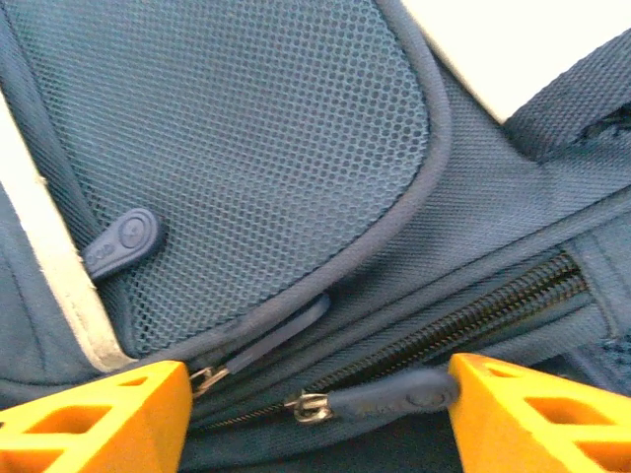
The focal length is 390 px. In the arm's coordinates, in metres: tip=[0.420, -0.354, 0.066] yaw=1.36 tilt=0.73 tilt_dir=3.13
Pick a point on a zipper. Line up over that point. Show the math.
Zipper: at (553, 281)
Going straight down, the gripper lands at: (318, 371)
Error right in the image ~ 0.057 m
Error up in the image ~ 0.021 m
Image right, in the arm's axes = (cos(yaw), sin(yaw)) = (cos(1.36), sin(1.36)) = (0.209, 0.978)
Image up, in the arm's axes = (-sin(yaw), cos(yaw)) = (-0.978, 0.209)
Move = error right * image right + error up * image up = 0.057 * (0.209, 0.978) + 0.021 * (-0.978, 0.209) = (-0.009, 0.060) m
New position = tip + move = (0.420, -0.354) + (-0.009, 0.060) = (0.411, -0.294) m
Length of the move = sqrt((-0.009)**2 + 0.060**2) = 0.061 m
Lined up already (within 0.02 m)? 0.061 >= 0.02, so no
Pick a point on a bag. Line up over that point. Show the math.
Bag: at (288, 132)
Going straight down, the gripper lands at: (318, 371)
Error right in the image ~ -0.002 m
Error up in the image ~ 0.054 m
Image right, in the arm's axes = (cos(yaw), sin(yaw)) = (cos(1.36), sin(1.36)) = (0.209, 0.978)
Image up, in the arm's axes = (-sin(yaw), cos(yaw)) = (-0.978, 0.209)
Move = error right * image right + error up * image up = -0.002 * (0.209, 0.978) + 0.054 * (-0.978, 0.209) = (-0.053, 0.009) m
New position = tip + move = (0.420, -0.354) + (-0.053, 0.009) = (0.367, -0.345) m
Length of the move = sqrt((-0.053)**2 + 0.009**2) = 0.054 m
Lined up already (within 0.02 m)? 0.054 >= 0.02, so no
